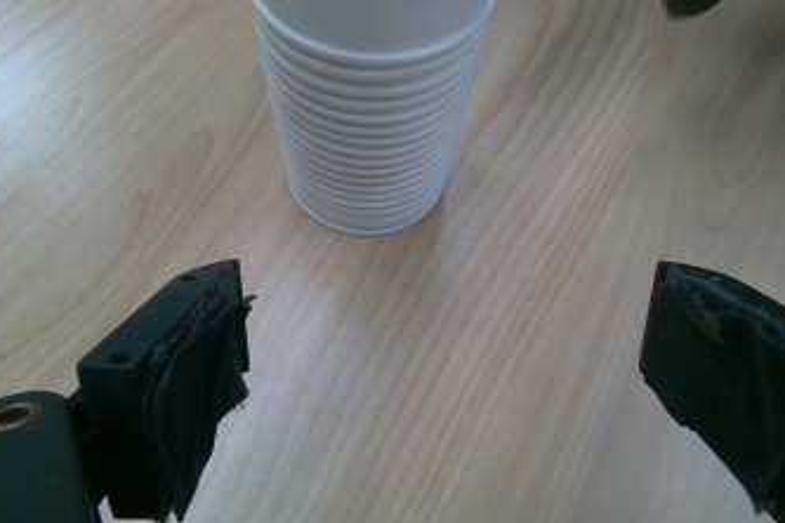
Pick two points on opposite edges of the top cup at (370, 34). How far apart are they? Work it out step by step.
Physical span ≈ 5.1 cm
Opposite edges: (284, 34), (472, 34)
Apparent span = 472 - 284 = 188 px
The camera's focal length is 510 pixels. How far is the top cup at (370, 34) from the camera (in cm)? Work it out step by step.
Distance from the camera = focal length · physical span / apparent span = 510 · 5.1 / 188 = 13.8 cm
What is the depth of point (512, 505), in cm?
17.7
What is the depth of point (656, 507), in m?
0.179
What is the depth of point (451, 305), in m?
0.207
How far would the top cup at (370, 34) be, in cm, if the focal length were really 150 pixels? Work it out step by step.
Distance from the camera = focal length · physical span / apparent span = 150 · 5.1 / 188 = 4.1 cm
